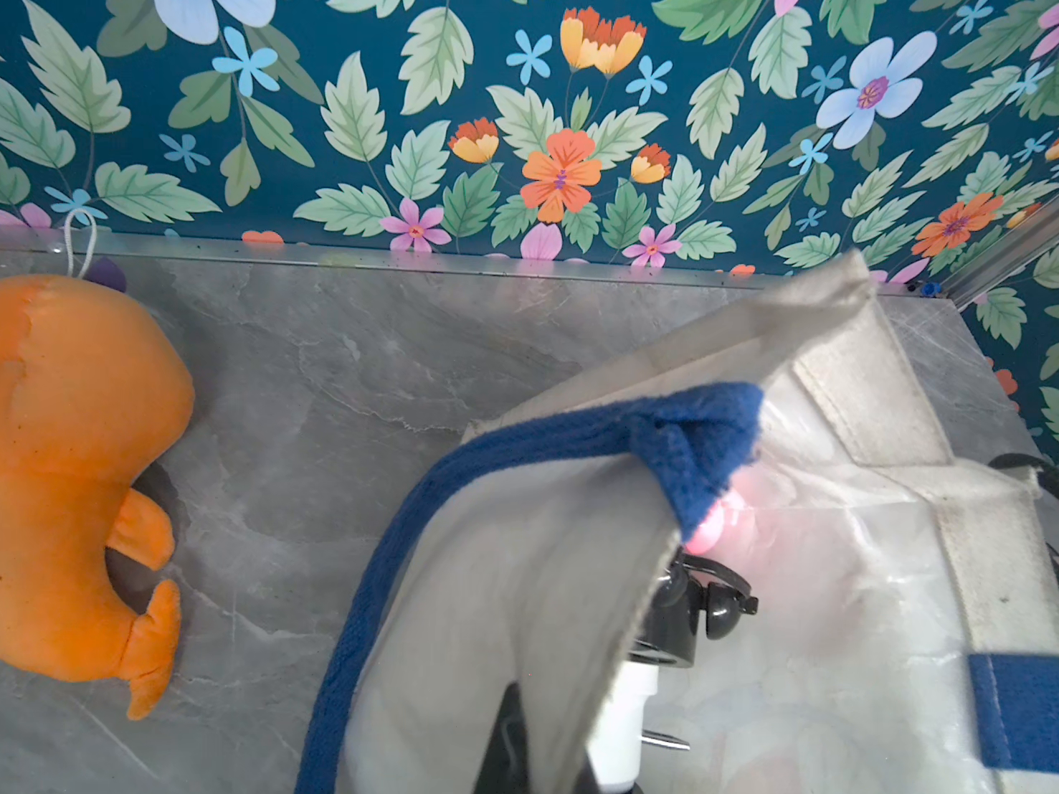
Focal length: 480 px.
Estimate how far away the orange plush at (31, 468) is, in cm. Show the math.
Real size ≈ 18.9 cm
Endpoints: (19, 668), (43, 274)
Apparent size = √((43 − 19)² + (668 − 274)²) = 395 px
Depth = focal length × real size ÷ apparent size = 480 × 18.9 ÷ 395 = 23.0 cm
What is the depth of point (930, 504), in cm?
21.8
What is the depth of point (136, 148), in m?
0.34
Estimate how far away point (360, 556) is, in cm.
32.1
